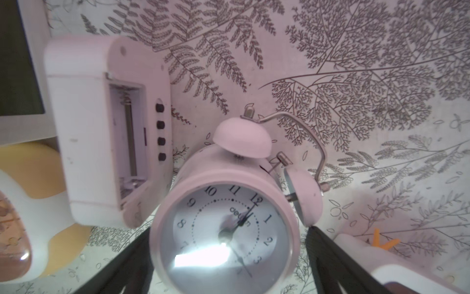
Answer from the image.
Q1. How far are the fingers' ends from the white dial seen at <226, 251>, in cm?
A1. 0.7

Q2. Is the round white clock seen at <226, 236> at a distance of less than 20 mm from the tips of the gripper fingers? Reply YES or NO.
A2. YES

